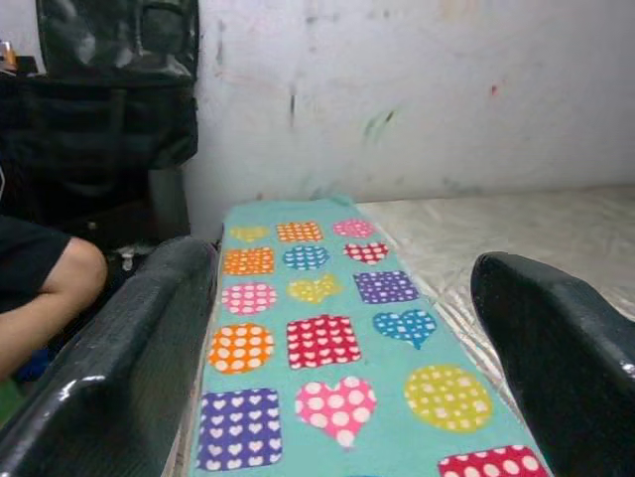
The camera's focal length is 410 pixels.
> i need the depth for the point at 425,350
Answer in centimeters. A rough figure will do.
Roughly 71 cm
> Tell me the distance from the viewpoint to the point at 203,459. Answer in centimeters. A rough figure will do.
Roughly 51 cm
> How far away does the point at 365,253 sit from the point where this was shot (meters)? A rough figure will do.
Roughly 1.06 m
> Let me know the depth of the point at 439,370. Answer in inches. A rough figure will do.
Roughly 26 in
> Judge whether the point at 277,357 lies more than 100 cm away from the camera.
No
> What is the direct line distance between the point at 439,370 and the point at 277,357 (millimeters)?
Roughly 273 mm
